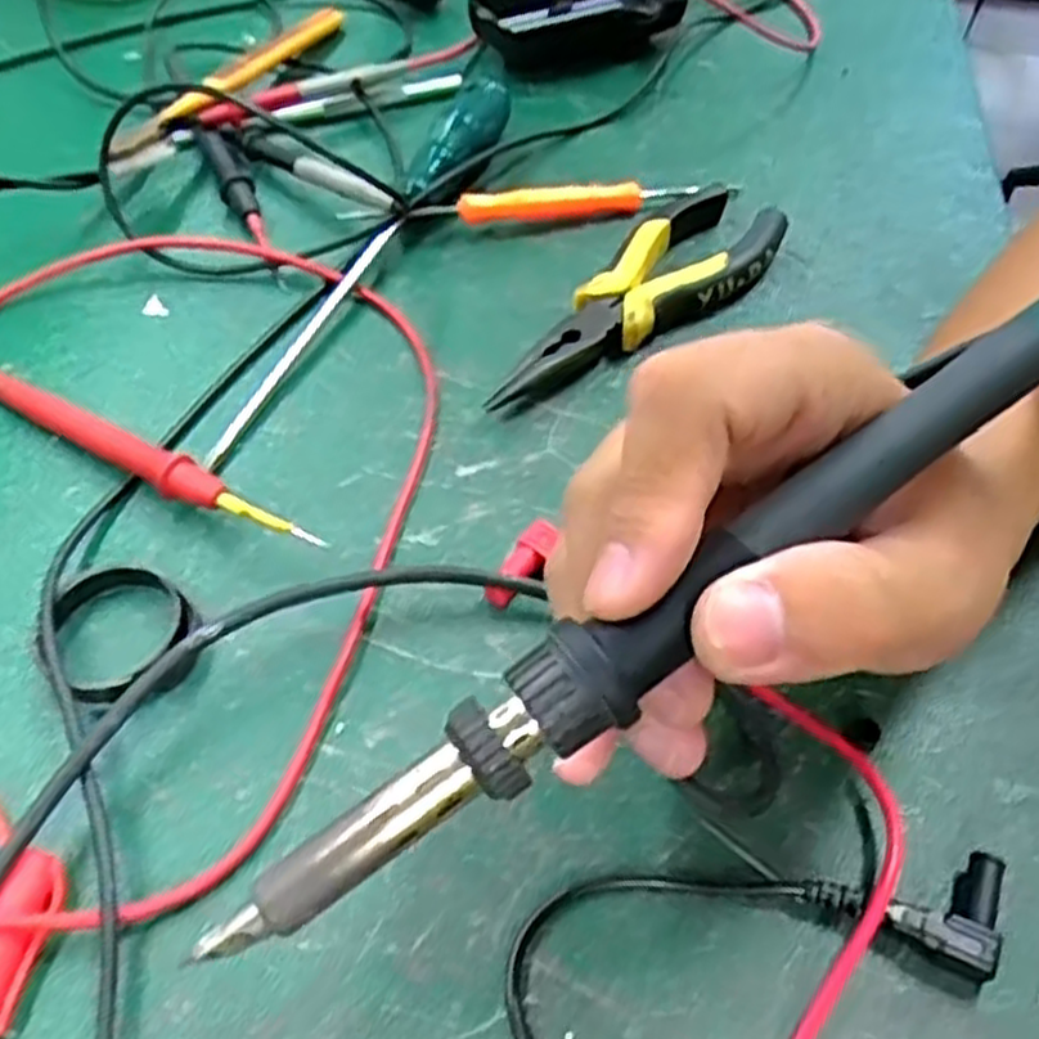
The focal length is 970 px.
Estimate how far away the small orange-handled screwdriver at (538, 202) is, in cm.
41.0
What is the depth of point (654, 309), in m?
0.36
